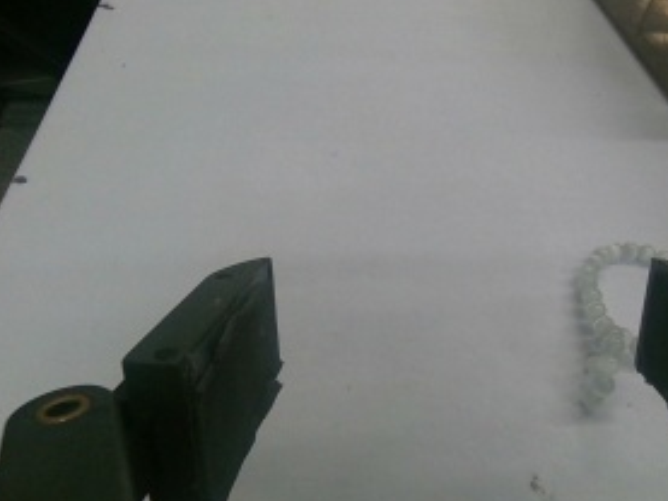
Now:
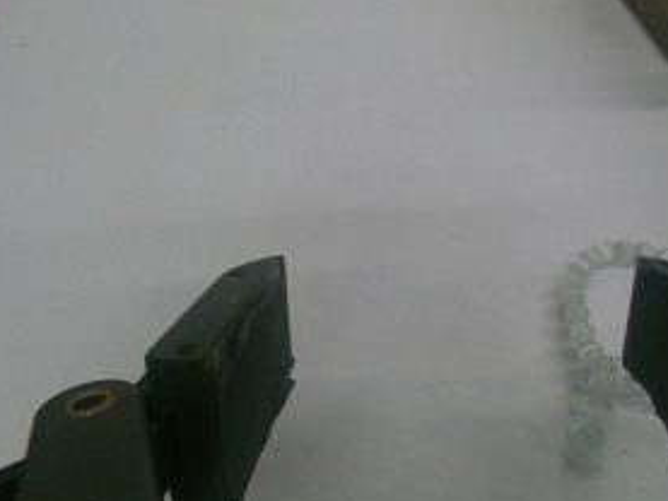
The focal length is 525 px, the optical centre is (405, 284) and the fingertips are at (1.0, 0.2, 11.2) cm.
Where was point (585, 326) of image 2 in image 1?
[598, 305]
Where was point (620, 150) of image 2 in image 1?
[628, 172]
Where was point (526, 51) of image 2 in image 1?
[546, 88]
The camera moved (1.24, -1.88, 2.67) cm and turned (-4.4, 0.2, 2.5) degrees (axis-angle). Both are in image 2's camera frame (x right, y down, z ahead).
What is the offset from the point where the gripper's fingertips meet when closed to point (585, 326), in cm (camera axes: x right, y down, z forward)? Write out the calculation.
Match in image 1: (598, 305)
Lens distortion: small
With the camera's turn undone = (598, 305) rotated by (4.4, -0.2, -2.5) degrees = (596, 256)
Disparity in y = 256 - 326 = -70 px
Pixels from centre = 256 - 284 = -28 px
Depth = (focal length × move down - pixels from centre × move ahead) / disparity = (525 × (-1.88) - (-28) × 2.67) / (-70) = (-987 - (-74.76)) / (-70) = -912.24 / (-70) = 13.0 cm
Right of the camera = (x - centre x) × depth / focal length = (585 - 405) × 13.0 / 525 = 4.5 cm
Down from the camera = (y - centre y) × depth / focal length = (326 - 284) × 13.0 / 525 = 1.0 cm
Offset = (right, down, depth) - fingertips = (4.5, 1.0, 13.0) - (1.0, 0.2, 11.2) = (3.5, 0.8, 1.8) cm
Would the fingertips close on that exact spot? maybe
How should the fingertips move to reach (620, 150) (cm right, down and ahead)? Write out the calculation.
Match in image 1: (628, 172)
Lens distortion: small
With the camera's turn undone = (628, 172) rotated by (4.4, -0.2, -2.5) degrees = (624, 119)
Disparity in y = 119 - 150 = -31 px
Pixels from centre = 119 - 284 = -165 px
Depth = (focal length × move down - pixels from centre × move ahead) / disparity = (525 × (-1.88) - (-165) × 2.67) / (-31) = (-987 - (-440.55)) / (-31) = -546.45 / (-31) = 17.6 cm
Right of the camera = (x - centre x) × depth / focal length = (620 - 405) × 17.6 / 525 = 7.2 cm
Down from the camera = (y - centre y) × depth / focal length = (150 - 284) × 17.6 / 525 = -4.5 cm
Offset = (right, down, depth) - fingertips = (7.2, -4.5, 17.6) - (1.0, 0.2, 11.2) = (6.2, -4.7, 6.4) cm
Would the fingertips close on that exact spot? no
